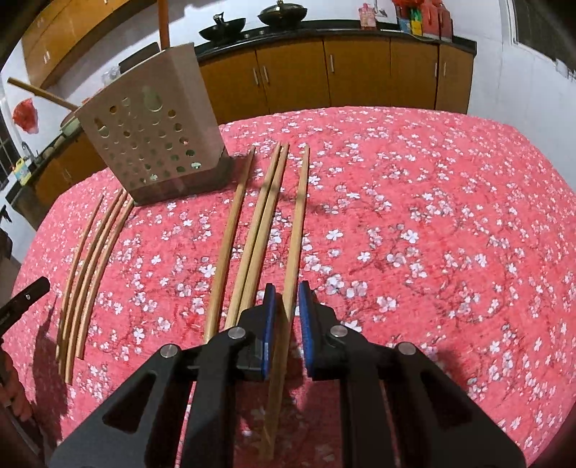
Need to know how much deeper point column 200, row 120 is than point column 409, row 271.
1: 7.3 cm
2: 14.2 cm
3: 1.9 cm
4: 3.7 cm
4: 3.7 cm
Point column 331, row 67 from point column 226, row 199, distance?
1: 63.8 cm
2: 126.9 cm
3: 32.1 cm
2: 126.9 cm
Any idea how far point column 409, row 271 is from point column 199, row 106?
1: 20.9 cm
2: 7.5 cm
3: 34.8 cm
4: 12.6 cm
1: 20.9 cm
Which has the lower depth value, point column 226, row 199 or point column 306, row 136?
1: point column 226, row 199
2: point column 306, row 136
1: point column 226, row 199
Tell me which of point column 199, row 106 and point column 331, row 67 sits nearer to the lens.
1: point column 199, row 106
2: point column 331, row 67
1: point column 199, row 106
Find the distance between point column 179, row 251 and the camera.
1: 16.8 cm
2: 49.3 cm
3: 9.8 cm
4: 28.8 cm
1: 16.8 cm
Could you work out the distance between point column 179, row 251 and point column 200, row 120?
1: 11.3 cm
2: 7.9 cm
1: 11.3 cm
